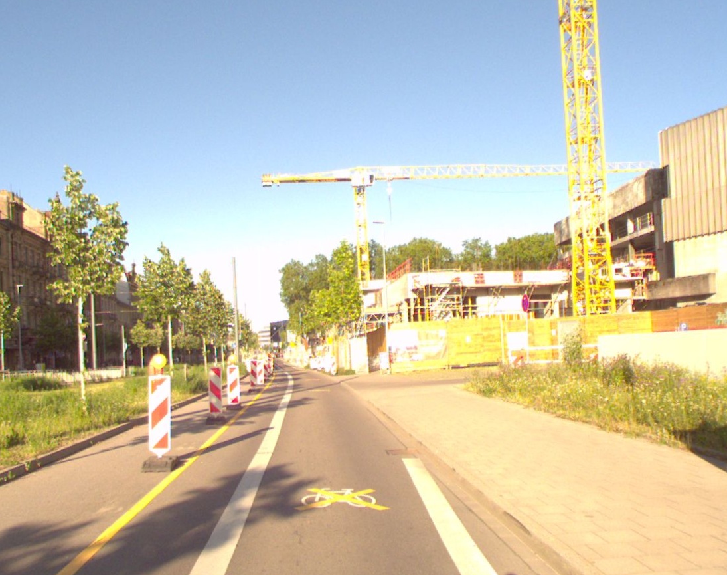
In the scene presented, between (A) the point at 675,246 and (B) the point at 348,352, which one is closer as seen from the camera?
(B) the point at 348,352

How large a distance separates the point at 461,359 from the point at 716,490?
30570 millimetres

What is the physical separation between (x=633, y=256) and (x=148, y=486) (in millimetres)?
63148

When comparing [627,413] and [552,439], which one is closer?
[552,439]

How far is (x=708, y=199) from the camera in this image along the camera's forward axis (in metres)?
51.0

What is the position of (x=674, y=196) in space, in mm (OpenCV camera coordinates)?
(24037, -6743, 53448)

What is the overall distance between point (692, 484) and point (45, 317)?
70.4 meters

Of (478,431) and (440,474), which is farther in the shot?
(478,431)

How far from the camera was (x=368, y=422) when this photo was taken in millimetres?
14032

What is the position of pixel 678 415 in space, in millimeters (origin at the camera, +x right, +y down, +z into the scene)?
(4314, 1778, 9194)

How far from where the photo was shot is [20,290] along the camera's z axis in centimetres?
7055

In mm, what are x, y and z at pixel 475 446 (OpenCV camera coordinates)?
(1613, 2313, 9449)

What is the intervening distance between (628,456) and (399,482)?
2.87 meters

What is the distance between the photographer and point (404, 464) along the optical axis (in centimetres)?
871

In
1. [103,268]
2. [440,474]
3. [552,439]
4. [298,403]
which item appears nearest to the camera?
[440,474]

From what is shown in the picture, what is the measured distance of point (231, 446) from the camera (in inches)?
420

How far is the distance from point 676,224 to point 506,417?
46.5m

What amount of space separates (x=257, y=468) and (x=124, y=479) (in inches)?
69.0

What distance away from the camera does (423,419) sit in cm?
1309

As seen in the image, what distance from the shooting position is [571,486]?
6.53m

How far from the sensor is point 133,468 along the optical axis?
867 centimetres

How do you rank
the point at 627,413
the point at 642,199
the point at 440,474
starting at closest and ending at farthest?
the point at 440,474 < the point at 627,413 < the point at 642,199

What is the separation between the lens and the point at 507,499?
615cm
